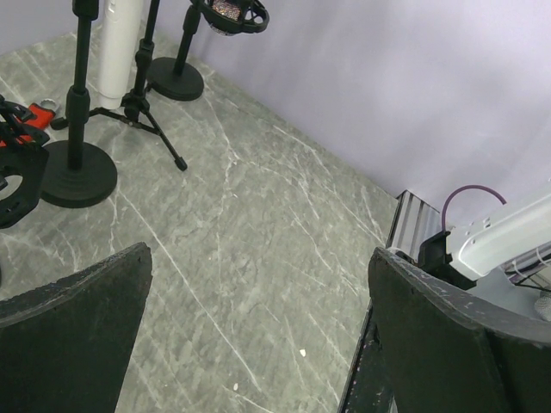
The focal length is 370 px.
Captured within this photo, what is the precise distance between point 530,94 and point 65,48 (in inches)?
31.45

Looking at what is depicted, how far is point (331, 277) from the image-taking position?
1.967 ft

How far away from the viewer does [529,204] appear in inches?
17.15

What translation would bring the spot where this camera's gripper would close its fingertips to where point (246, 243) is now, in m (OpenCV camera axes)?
(-0.037, 0.037, 0.419)

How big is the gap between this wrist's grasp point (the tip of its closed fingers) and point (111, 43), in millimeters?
315

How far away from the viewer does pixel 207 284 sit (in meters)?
0.500

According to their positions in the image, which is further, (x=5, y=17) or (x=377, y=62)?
(x=377, y=62)

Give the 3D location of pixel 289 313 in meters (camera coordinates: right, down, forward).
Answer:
(0.020, 0.153, 0.529)

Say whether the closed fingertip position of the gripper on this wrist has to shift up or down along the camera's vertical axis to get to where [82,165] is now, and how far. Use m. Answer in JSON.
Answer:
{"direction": "up", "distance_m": 0.074}

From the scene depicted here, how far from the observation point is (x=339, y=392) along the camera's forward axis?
491mm

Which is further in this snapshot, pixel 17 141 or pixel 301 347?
pixel 301 347

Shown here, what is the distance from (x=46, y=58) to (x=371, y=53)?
1.844 ft

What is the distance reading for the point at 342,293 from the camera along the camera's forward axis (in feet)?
1.934

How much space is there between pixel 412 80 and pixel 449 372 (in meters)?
0.691

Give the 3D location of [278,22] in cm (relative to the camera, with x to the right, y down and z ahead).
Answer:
(0.6, -35.5, 71.7)

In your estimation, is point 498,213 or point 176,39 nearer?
point 498,213

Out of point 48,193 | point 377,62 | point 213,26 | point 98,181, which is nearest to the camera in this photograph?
point 213,26

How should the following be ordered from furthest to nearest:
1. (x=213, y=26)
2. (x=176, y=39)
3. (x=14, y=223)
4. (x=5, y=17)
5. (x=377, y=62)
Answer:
1. (x=176, y=39)
2. (x=377, y=62)
3. (x=5, y=17)
4. (x=213, y=26)
5. (x=14, y=223)

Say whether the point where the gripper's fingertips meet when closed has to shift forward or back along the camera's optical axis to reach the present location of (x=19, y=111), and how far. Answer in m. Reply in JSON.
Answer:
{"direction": "forward", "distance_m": 0.114}

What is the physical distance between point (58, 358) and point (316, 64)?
2.422ft

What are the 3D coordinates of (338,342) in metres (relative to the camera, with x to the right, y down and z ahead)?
(0.092, 0.196, 0.535)

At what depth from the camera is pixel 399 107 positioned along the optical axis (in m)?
0.722

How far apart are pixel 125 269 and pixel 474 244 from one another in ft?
1.578

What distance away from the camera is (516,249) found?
0.461 meters

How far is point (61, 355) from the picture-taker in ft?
0.279

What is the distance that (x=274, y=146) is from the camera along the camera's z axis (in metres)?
0.730

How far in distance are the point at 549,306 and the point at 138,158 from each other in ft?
2.823
